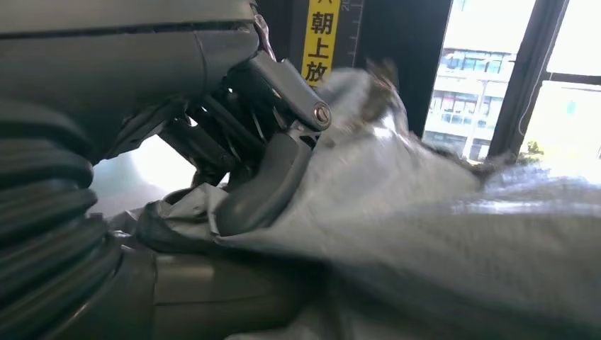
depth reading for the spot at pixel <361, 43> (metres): 0.19
